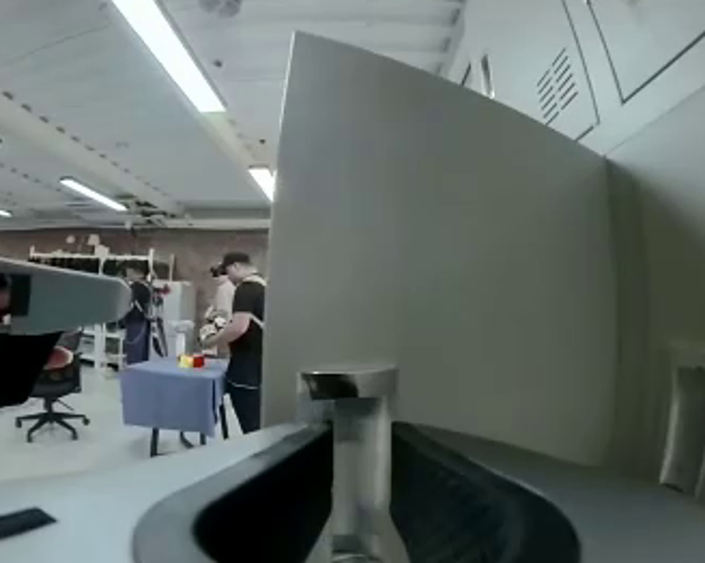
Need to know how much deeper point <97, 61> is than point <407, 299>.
159.9 centimeters.
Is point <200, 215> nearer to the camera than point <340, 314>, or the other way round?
Point <340, 314>.
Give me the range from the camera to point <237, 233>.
493.9 centimeters.
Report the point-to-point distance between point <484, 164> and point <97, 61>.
291.6 centimeters.
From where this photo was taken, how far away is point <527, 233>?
15.3 centimeters.
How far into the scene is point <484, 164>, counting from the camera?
14.8 centimeters.
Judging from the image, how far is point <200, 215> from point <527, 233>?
522.3 centimeters.
